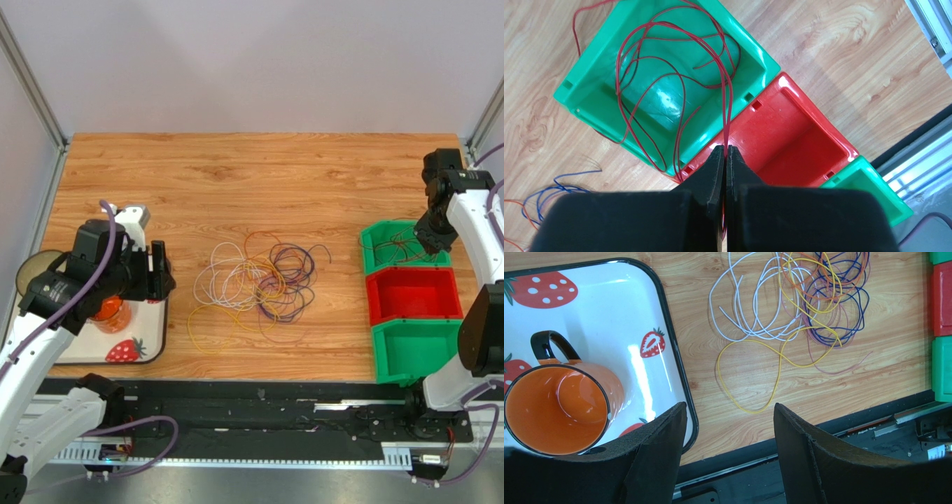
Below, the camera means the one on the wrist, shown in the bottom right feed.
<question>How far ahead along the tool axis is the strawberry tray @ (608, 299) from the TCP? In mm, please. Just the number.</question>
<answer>178</answer>
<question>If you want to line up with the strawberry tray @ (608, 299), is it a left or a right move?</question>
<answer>left</answer>
